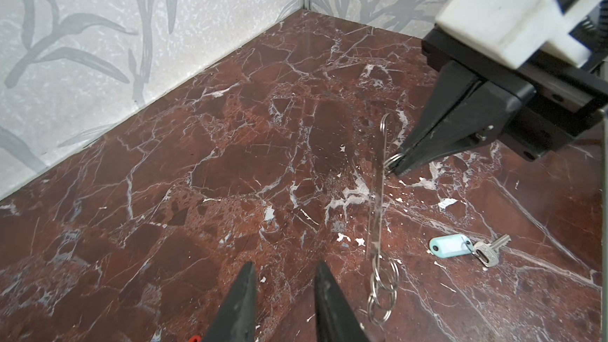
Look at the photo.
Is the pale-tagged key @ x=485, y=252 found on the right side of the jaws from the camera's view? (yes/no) Yes
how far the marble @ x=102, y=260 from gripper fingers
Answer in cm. 34 centimeters
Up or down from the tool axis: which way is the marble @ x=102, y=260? Down
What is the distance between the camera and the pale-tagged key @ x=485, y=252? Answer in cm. 28 centimeters
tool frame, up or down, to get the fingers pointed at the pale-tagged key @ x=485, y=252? Down
